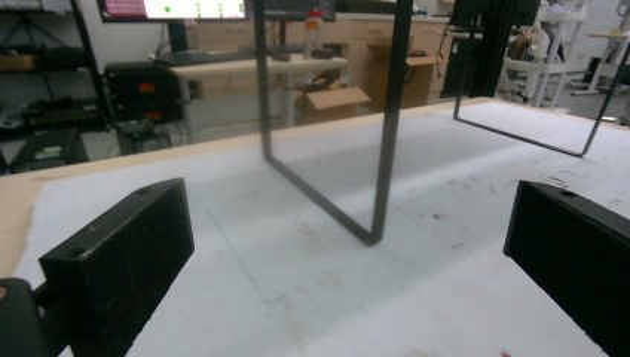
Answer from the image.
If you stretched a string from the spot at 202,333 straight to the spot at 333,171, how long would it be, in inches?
9 in

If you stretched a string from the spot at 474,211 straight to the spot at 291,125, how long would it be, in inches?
9 in

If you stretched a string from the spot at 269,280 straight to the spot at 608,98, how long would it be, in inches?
18 in

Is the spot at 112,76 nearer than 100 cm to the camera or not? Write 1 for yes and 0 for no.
0

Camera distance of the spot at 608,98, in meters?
0.38 m

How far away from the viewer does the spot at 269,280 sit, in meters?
0.22 m

